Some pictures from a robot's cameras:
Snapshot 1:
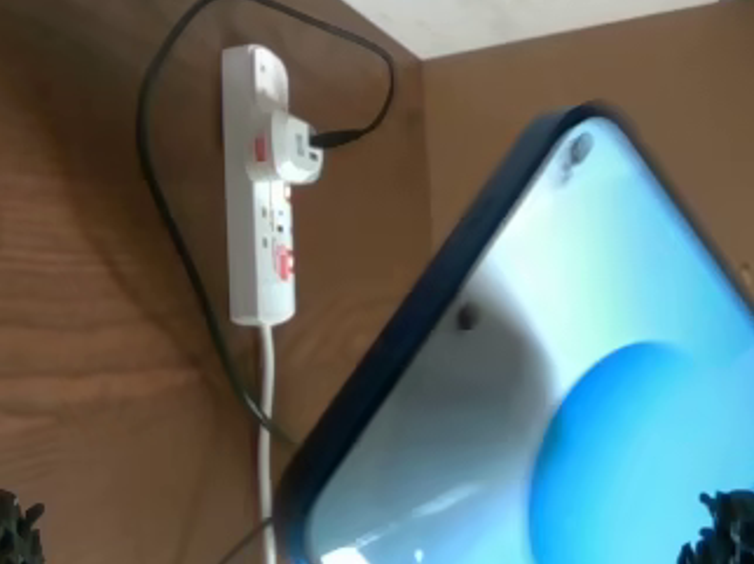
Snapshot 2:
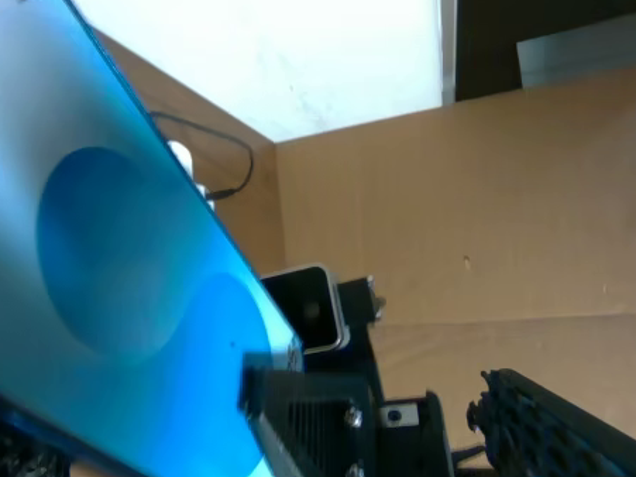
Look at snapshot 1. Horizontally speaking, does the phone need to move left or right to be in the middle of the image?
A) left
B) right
A) left
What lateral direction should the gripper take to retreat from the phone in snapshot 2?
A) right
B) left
A) right
